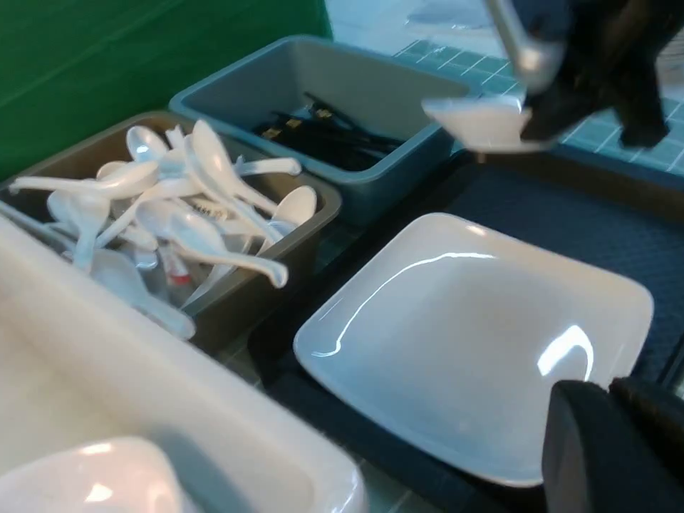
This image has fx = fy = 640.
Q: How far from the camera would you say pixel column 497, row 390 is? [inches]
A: 19.9 inches
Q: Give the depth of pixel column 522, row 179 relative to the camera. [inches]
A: 28.3 inches
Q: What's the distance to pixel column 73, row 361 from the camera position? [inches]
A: 20.6 inches
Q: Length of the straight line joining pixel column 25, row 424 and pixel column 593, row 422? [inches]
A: 21.3 inches
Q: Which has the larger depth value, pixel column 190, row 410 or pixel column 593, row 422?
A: pixel column 190, row 410
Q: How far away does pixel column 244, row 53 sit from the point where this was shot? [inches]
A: 32.3 inches
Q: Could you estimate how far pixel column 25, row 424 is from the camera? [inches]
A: 21.0 inches
